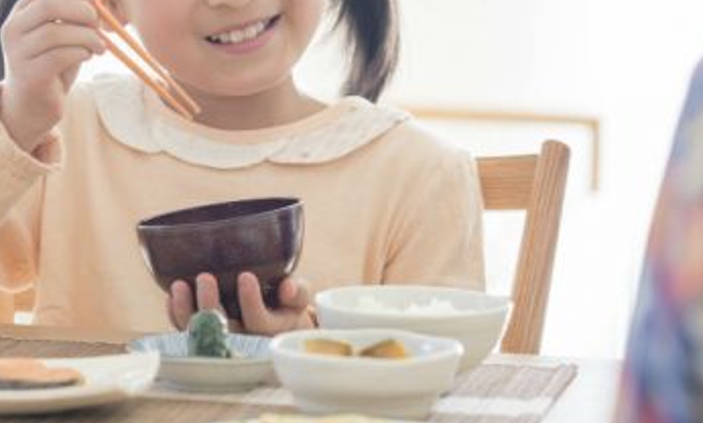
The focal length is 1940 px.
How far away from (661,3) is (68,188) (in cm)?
340

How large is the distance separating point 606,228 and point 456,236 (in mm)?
1981

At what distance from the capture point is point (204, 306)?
4.39 ft

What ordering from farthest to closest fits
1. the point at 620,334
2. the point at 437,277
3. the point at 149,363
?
the point at 620,334
the point at 437,277
the point at 149,363

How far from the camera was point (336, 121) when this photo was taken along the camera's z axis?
1810mm

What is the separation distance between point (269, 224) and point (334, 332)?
0.19 meters

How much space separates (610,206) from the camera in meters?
4.12

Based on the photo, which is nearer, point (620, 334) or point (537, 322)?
point (537, 322)

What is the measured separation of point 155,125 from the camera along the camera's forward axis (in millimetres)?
1805

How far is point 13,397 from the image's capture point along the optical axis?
3.62 feet

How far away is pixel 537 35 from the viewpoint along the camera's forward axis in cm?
517

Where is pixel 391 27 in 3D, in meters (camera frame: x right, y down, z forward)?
(0.04, -0.18, 1.93)

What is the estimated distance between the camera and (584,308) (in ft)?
9.67

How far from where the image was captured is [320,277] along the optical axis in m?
1.73

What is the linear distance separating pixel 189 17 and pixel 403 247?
11.3 inches

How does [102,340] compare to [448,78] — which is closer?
[102,340]

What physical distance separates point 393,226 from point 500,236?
173 cm

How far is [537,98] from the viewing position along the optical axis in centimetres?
516

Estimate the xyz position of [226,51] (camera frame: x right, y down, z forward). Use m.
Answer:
(-0.11, -0.14, 1.68)

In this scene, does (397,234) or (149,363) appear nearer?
(149,363)

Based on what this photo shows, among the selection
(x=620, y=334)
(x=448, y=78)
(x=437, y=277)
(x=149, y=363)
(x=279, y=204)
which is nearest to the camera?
(x=149, y=363)

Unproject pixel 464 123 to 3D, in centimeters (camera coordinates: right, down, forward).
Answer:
(30, -24, 525)

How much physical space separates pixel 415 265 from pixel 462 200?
0.07 m
